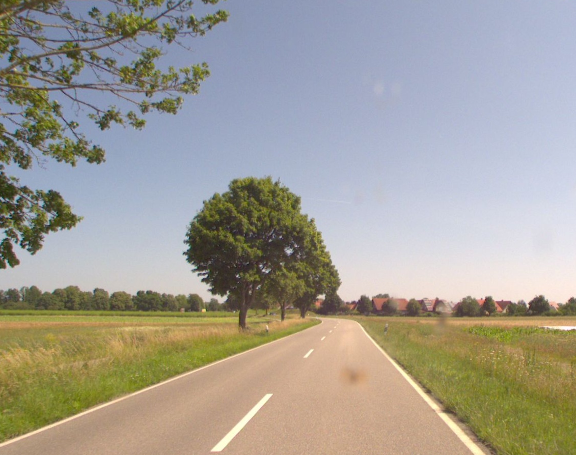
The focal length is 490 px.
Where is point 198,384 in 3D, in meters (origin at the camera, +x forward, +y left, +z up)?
(11.02, 1.97, -3.50)

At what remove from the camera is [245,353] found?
64.7ft

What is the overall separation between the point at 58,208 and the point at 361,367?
8.41m

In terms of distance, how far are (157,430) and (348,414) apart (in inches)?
107

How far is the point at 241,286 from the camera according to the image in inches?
1376

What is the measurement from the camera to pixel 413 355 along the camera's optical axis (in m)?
14.7

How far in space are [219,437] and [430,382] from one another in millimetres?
4766

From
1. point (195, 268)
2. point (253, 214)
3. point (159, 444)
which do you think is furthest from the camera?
point (195, 268)

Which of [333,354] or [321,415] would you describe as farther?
[333,354]

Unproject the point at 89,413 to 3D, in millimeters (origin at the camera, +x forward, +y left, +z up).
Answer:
(8103, 3205, -3005)

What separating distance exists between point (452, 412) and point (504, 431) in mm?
1923

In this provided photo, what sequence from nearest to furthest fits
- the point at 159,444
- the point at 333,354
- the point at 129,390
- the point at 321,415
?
the point at 159,444 < the point at 321,415 < the point at 129,390 < the point at 333,354

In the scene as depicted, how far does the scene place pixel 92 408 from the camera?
853 cm

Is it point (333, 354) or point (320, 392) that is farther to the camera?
point (333, 354)

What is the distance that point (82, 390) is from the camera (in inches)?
355

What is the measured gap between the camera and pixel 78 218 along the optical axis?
1260cm

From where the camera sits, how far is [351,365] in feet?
46.0

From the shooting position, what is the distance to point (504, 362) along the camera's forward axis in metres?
11.0

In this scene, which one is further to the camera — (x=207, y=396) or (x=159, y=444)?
(x=207, y=396)

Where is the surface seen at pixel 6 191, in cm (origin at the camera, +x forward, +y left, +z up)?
(1068, 544, 60)

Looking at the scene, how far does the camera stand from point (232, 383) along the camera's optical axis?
36.0 ft

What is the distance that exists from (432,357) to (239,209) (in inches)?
854

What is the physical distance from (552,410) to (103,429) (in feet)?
21.7
